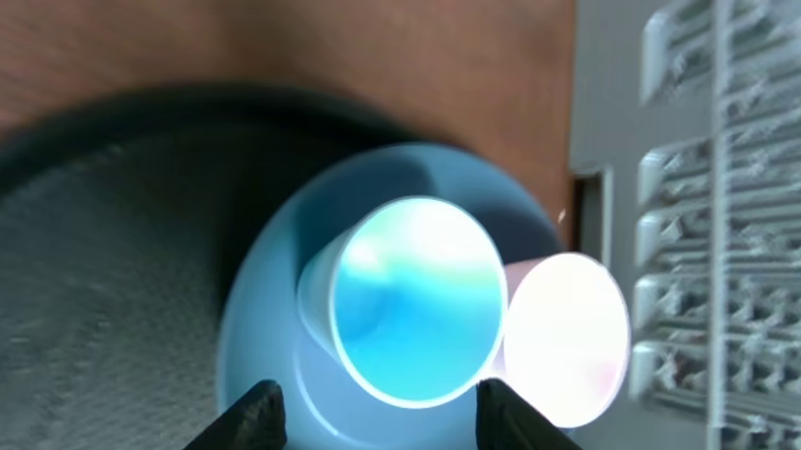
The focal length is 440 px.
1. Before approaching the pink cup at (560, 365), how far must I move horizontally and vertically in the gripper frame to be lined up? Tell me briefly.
You'd move 81 millimetres right and 63 millimetres down.
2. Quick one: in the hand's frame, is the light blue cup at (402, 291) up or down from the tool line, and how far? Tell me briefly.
Move 54 millimetres down.
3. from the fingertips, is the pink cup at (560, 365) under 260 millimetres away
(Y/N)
Y.
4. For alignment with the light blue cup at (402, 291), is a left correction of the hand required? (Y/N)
N.
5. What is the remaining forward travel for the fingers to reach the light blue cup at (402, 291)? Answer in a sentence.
The approach depth from the fingertips to the light blue cup at (402, 291) is about 131 millimetres.
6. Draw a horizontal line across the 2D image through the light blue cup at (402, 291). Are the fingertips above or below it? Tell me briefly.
The fingertips appear below the light blue cup at (402, 291) in the 2D image.
